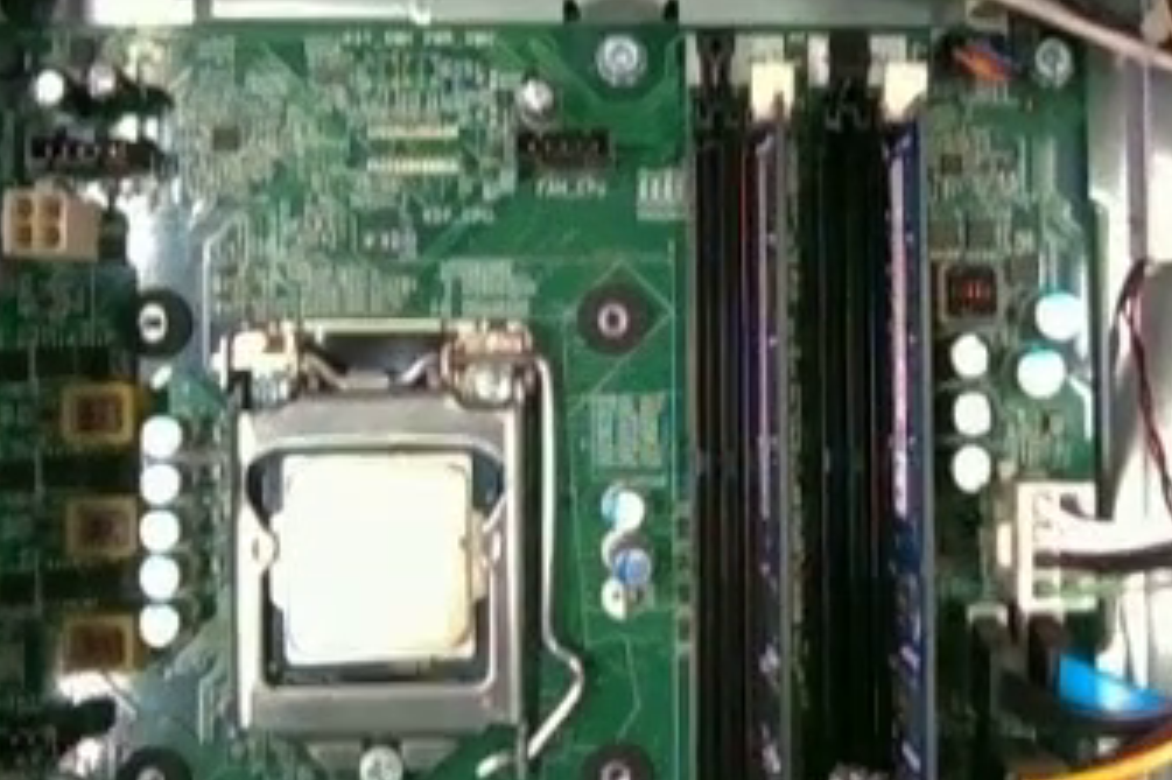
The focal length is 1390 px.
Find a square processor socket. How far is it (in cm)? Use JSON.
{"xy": [379, 575], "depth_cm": 22.2}
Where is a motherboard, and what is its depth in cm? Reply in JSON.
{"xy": [278, 498], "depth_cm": 22.2}
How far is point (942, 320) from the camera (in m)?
0.226
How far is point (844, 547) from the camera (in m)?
0.225
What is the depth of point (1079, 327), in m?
0.231
